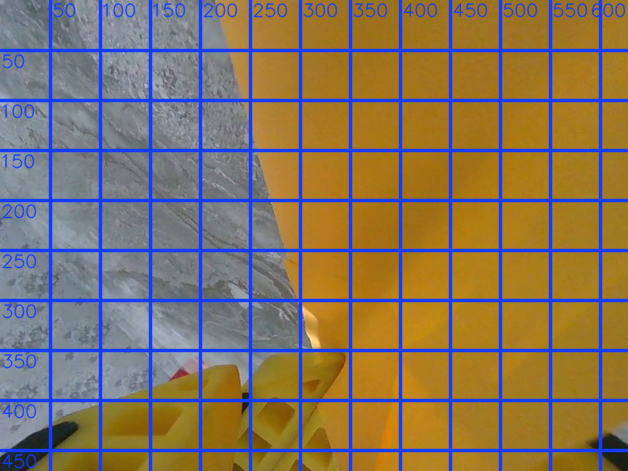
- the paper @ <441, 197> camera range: 0.078 meters
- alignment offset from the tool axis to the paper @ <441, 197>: 0.025 meters to the right; 0.046 meters up
